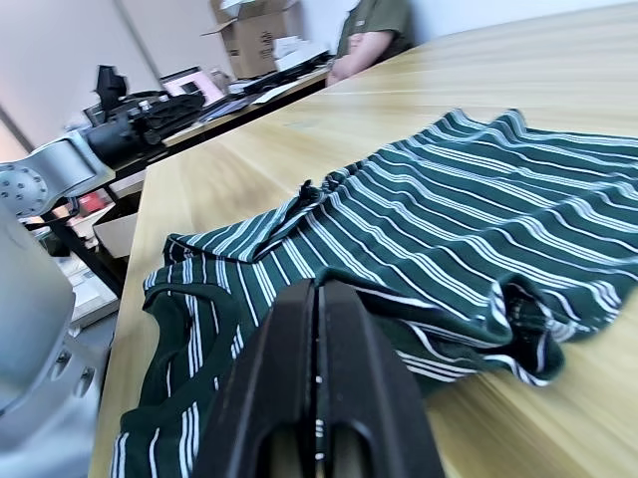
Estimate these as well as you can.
**Question:** What's the straight distance from point (x=47, y=303) over to the open brown cardboard box at (x=262, y=45)? Roughly is fine.
**Answer:** about 153cm

**Question:** Judging by depth only, is point (x=509, y=130) nearer to the viewer than point (x=241, y=96)?
**Answer:** yep

**Question:** Please tell me the depth of the open brown cardboard box at (x=262, y=45) as seen from the camera. Roughly is fine.
**Answer:** about 136cm

**Question:** distance from point (x=576, y=84) to point (x=598, y=76)? Roughly is fine.
**Answer:** about 3cm

**Question:** So how far away from us is point (x=522, y=131) in this picture? Roughly is fine.
**Answer:** about 30cm

